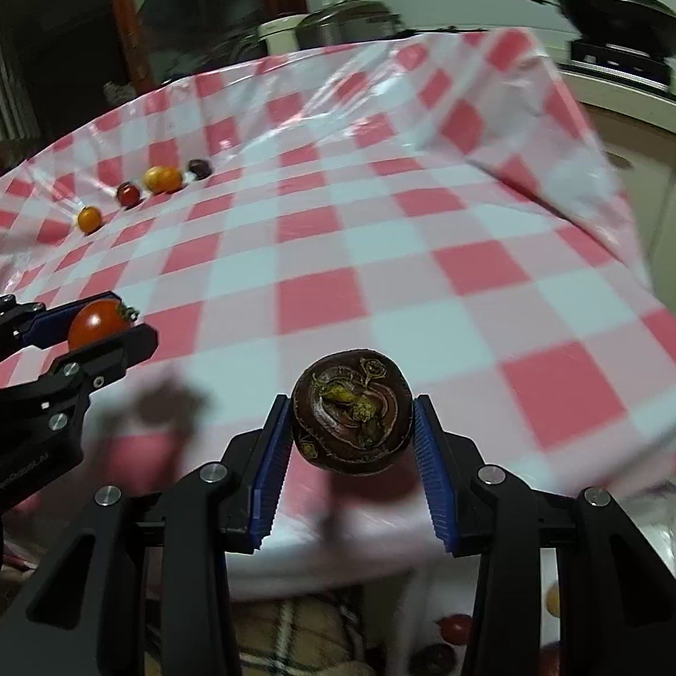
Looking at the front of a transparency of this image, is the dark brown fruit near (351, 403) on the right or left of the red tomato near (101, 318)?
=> right
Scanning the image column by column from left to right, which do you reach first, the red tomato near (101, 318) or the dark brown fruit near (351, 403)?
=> the red tomato
